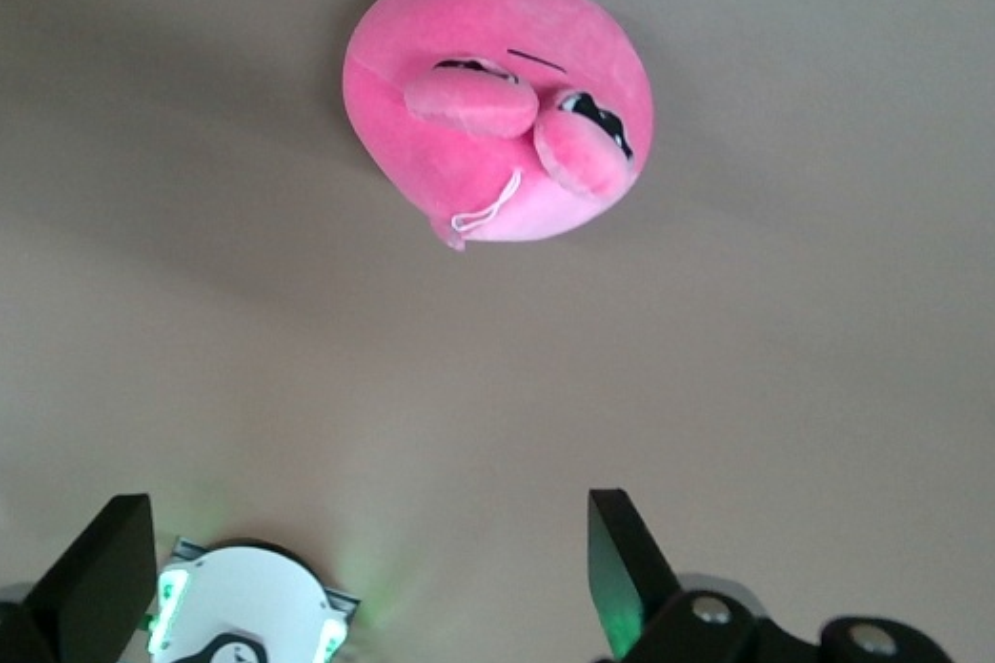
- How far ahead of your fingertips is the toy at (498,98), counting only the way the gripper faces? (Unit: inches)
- Approximately 6.8 inches
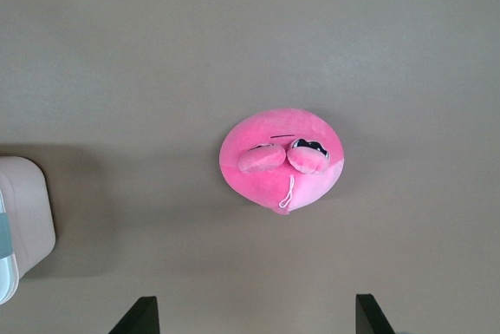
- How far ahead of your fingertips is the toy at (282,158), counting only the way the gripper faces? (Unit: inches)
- Approximately 10.3 inches
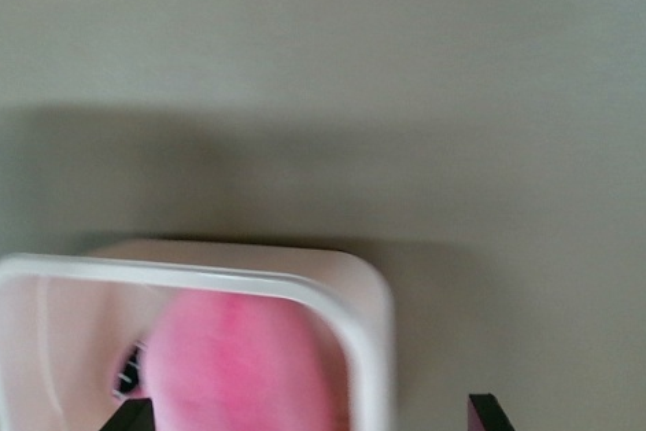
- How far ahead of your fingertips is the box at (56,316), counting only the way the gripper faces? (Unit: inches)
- Approximately 11.6 inches
